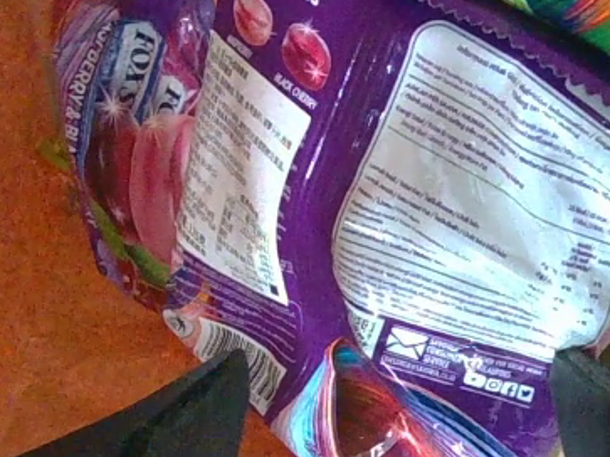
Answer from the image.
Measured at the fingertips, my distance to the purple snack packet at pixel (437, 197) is 4.7 cm.
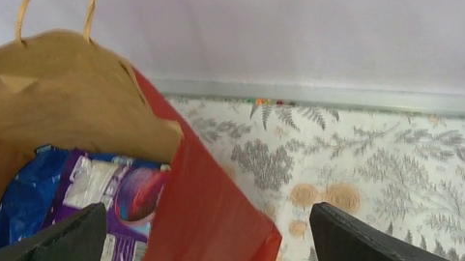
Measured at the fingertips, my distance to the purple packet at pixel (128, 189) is 22.8 cm.
